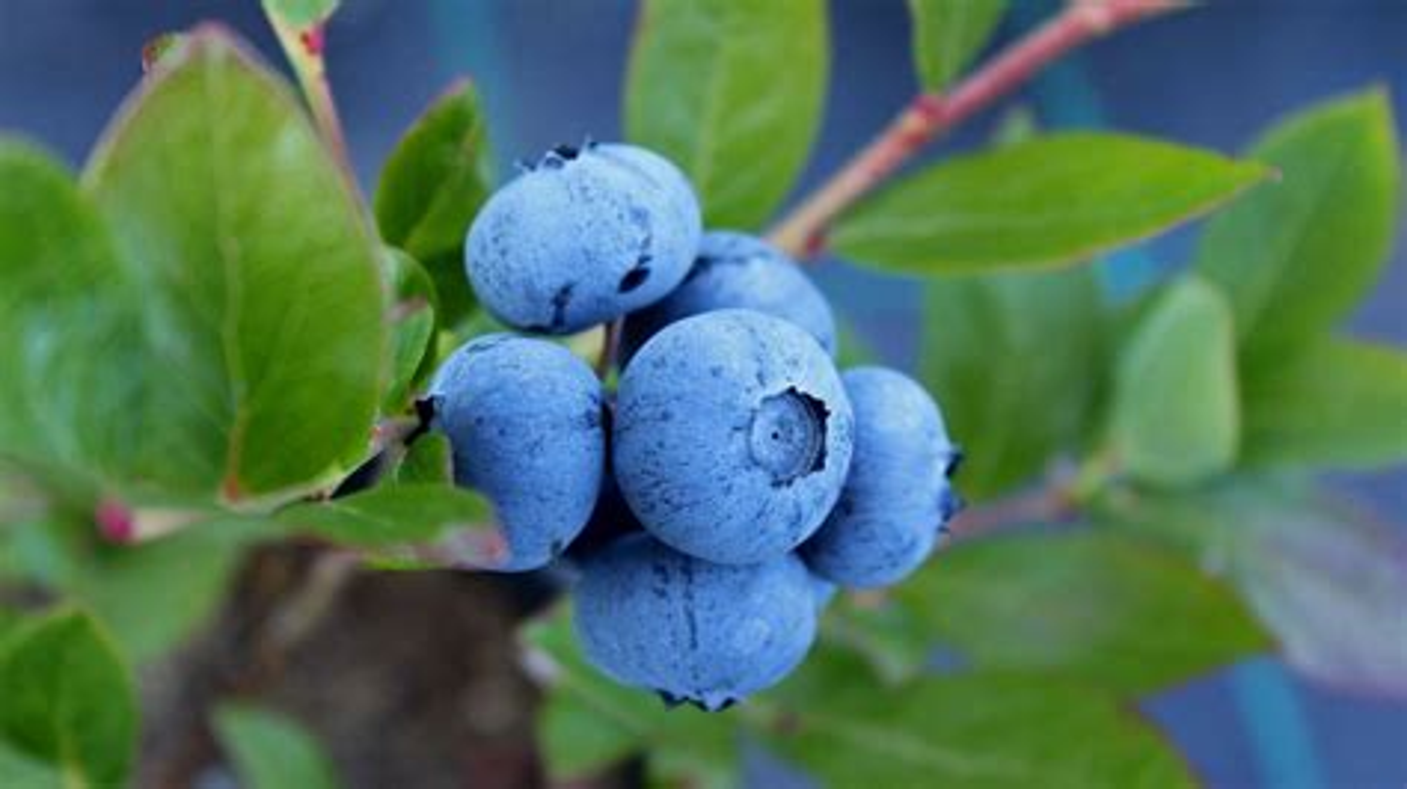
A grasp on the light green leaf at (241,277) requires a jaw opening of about 1.8 cm.
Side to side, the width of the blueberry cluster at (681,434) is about 3.5 cm.
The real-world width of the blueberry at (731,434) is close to 1.5 cm.
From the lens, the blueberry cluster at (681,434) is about 15.0 cm away.
